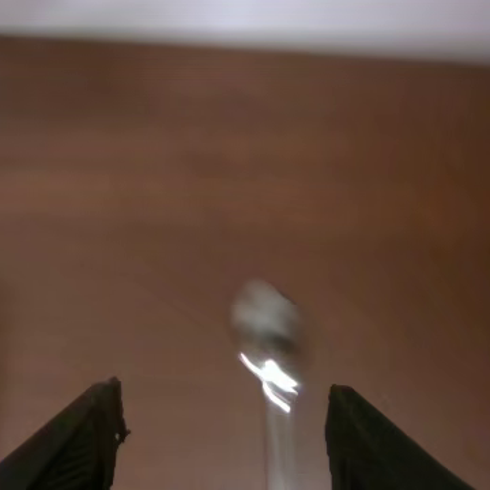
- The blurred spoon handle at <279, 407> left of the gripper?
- Nope.
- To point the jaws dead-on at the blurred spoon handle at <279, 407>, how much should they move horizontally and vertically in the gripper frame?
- Right by 4.2 centimeters; down by 15.9 centimeters.
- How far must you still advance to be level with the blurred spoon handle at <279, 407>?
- 15.9 centimeters.
